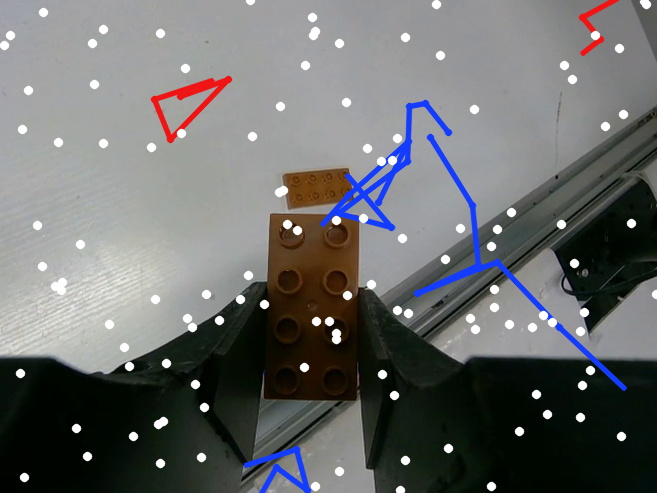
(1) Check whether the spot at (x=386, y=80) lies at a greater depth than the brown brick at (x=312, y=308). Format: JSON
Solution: {"result": true}
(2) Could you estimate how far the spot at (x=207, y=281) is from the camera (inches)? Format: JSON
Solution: {"result_in": 13.3}
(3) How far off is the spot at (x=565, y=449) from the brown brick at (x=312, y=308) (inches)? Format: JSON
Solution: {"result_in": 4.4}
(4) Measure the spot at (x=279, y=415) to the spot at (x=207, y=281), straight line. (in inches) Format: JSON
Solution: {"result_in": 5.4}
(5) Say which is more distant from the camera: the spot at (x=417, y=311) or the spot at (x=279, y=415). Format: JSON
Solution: {"result": "spot at (x=417, y=311)"}
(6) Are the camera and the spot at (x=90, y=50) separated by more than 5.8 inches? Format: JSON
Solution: {"result": true}
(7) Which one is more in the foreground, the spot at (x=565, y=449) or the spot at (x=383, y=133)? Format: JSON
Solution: {"result": "spot at (x=565, y=449)"}
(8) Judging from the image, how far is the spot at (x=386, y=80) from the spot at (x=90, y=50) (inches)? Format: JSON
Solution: {"result_in": 10.6}
